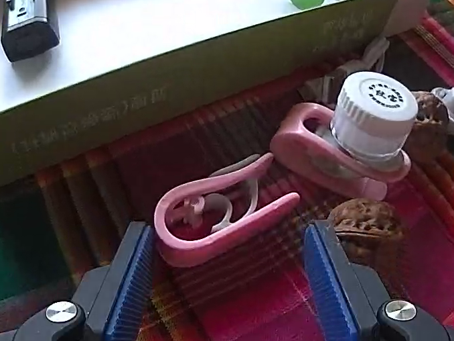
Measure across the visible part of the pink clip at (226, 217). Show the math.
True span ~ 2.3 cm
Endpoints: (206, 178), (239, 243)
Apparent span = sqrt((239 - 206)**2 + (243 - 178)**2) = 73 px
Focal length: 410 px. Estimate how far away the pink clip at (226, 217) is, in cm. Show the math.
Depth = focal length * true span / apparent span = 410 * 2.3 / 73 = 12.9 cm
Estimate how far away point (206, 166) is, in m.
0.15
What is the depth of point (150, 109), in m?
0.15
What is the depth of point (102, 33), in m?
0.19
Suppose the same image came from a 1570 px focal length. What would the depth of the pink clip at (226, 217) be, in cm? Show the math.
Depth = focal length * true span / apparent span = 1570 * 2.3 / 73 = 49.5 cm
